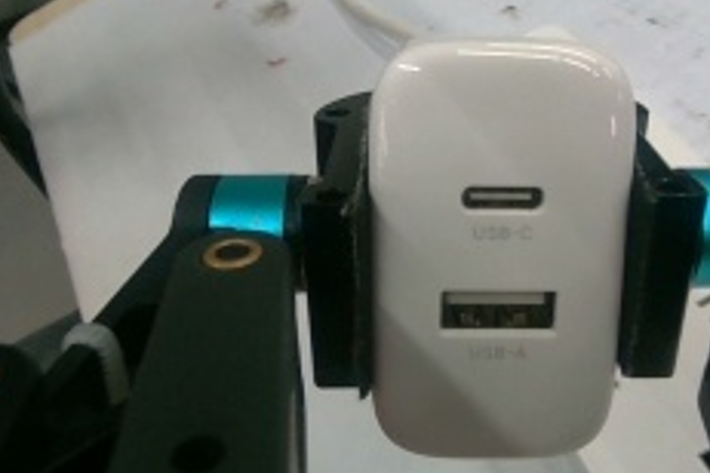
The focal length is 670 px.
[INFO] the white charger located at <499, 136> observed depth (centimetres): 8.9
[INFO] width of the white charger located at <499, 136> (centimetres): 3.4
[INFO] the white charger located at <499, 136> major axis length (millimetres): 59
